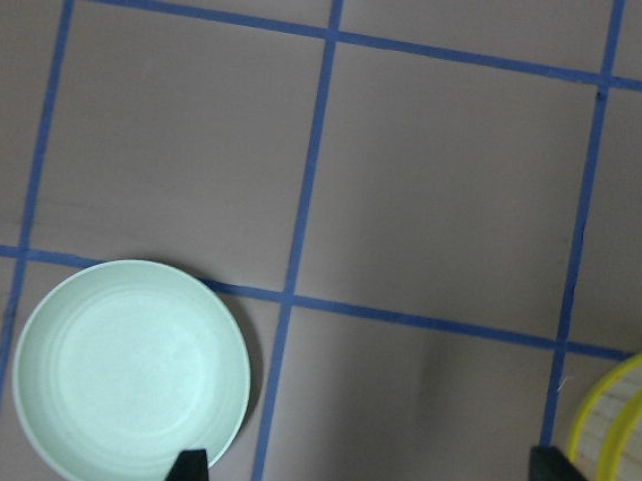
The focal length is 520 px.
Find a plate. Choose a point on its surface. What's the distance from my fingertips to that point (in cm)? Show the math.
Where the fingertips would meet: at (365, 461), depth ≈ 16.0 cm
Plate: at (131, 376), depth ≈ 46.9 cm
Forward = object depth - fingertip depth = 46.9 - 16.0 = 30.9 cm
Right of the fingertips ≈ -18.6 cm
Down from the fingertips ≈ 3.6 cm
Straight-line distance = sqrt(forward^2 + right^2 + down^2) = sqrt(30.9^2 + (-18.6)^2 + 3.6^2) = 36.2 cm
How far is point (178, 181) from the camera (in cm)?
47.8
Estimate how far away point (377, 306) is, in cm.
46.9
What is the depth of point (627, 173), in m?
0.469
